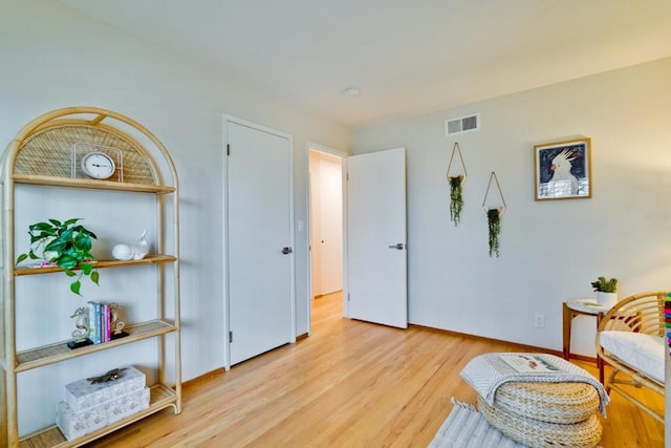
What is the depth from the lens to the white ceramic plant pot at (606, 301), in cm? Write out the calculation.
Opposite edges: (596, 300), (618, 300)
Real size across the line of sight ~ 15.9 cm
Size in the image = 618 - 596 = 22 px
Focal length ~ 320 px
Depth = focal length * real size / size in the image = 320 * 15.9 / 22 = 231.3 cm
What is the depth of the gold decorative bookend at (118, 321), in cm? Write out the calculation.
Opposite edges: (115, 303), (117, 338)
Real size across the line of sight ~ 19.7 cm
Size in the image = sqrt((117 - 115)**2 + (338 - 303)**2) = 35 px
Depth = focal length * real size / size in the image = 320 * 19.7 / 35 = 180.1 cm
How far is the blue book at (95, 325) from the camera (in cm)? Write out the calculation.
Opposite edges: (94, 301), (96, 344)
Real size across the line of sight ~ 22.8 cm
Size in the image = sqrt((96 - 94)**2 + (344 - 301)**2) = 43 px
Depth = focal length * real size / size in the image = 320 * 22.8 / 43 = 169.7 cm
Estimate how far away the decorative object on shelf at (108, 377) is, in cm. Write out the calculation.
Opposite edges: (88, 381), (125, 368)
Real size across the line of sight ~ 22.7 cm
Size in the image = sqrt((125 - 88)**2 + (381 - 368)**2) = 39 px
Depth = focal length * real size / size in the image = 320 * 22.7 / 39 = 186.3 cm
